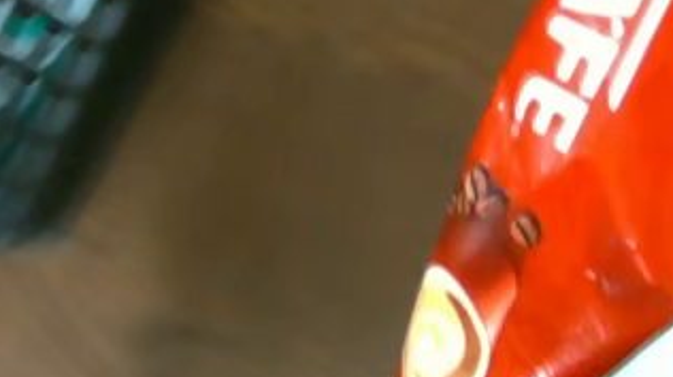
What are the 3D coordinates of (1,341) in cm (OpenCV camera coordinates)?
(-25.6, 11.9, 54.4)

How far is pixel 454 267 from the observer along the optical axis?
7.5 cm

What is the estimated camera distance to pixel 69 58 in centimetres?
48.1

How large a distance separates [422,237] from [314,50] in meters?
0.156

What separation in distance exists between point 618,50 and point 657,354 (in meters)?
0.220

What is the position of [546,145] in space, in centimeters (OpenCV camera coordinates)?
(2.1, -0.4, 6.7)

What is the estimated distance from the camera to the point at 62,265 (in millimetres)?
529

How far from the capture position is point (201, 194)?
0.464 meters

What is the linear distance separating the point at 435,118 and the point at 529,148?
0.310 meters

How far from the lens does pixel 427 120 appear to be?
0.378 m

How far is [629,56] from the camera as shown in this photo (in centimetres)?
6.0

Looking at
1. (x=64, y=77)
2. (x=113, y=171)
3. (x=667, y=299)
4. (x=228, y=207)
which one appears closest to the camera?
(x=667, y=299)

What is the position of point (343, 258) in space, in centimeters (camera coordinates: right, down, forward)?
(0.5, 3.9, 37.9)

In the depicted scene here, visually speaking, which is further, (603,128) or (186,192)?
(186,192)

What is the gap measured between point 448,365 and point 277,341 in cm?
32.4

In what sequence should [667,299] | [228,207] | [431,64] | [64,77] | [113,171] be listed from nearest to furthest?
[667,299], [431,64], [228,207], [64,77], [113,171]

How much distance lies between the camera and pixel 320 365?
1.197 ft

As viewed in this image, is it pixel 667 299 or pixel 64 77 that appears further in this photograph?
pixel 64 77

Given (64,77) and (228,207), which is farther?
(64,77)

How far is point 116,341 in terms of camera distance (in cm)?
46.7

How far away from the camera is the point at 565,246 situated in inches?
2.51

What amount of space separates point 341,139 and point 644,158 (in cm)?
35.2

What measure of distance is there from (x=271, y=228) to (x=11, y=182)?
191 millimetres
